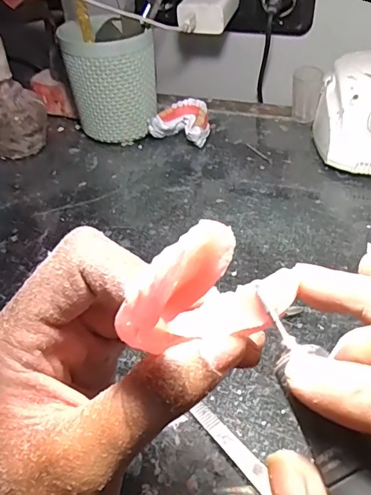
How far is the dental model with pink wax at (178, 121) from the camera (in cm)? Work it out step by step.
Endpoints: (148, 126), (210, 126)
True size ~ 7.0 cm
Apparent size = 210 - 148 = 62 px
Focal length ~ 470 px
Depth = focal length * true size / apparent size = 470 * 7.0 / 62 = 53.1 cm
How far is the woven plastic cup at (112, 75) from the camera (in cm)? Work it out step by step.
Endpoints: (59, 26), (144, 137)
True size ~ 15.0 cm
Apparent size = sqrt((144 - 59)**2 + (137 - 26)**2) = 140 px
Depth = focal length * true size / apparent size = 470 * 15.0 / 140 = 50.4 cm
